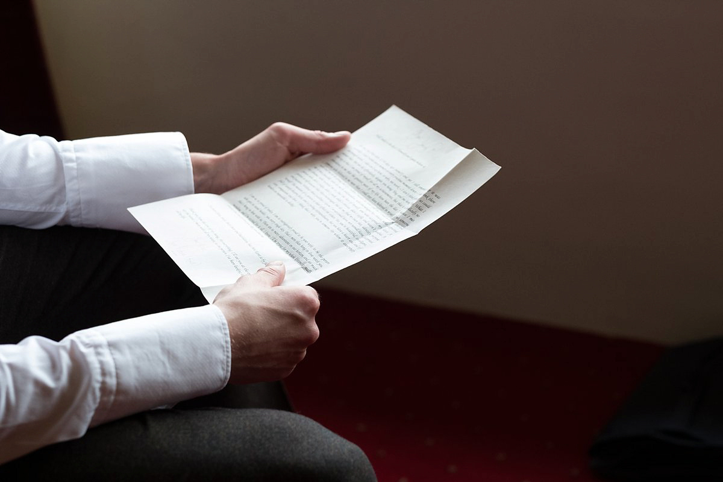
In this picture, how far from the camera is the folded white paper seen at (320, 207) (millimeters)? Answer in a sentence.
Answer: From the lens, the folded white paper seen at (320, 207) is about 833 mm away.
